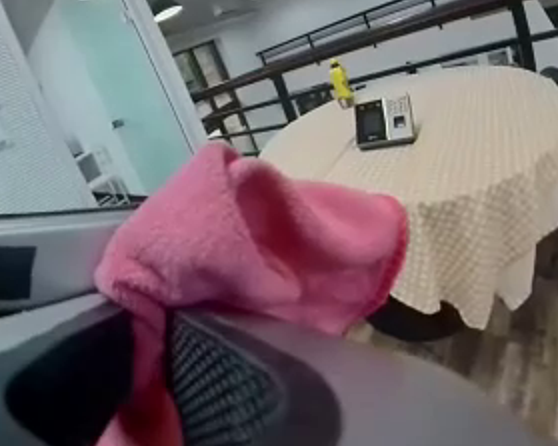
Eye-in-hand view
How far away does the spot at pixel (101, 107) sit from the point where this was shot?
8.6 feet
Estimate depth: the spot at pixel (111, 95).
7.9 feet
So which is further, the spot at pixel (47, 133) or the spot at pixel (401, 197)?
the spot at pixel (47, 133)
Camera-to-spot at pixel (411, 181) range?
2.4 feet
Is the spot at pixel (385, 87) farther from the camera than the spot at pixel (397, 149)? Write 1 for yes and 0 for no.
1
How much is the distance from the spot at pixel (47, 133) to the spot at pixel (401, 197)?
5.8 feet
